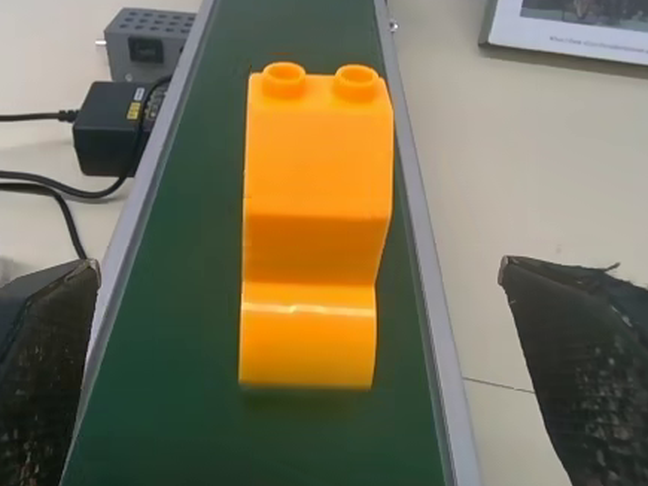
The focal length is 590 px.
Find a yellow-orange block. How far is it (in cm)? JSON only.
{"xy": [319, 131], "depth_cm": 11.6}
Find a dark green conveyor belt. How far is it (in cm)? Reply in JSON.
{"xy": [197, 476], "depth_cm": 12.0}
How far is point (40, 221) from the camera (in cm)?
29.3
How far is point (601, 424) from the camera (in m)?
0.07
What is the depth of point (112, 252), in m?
0.17
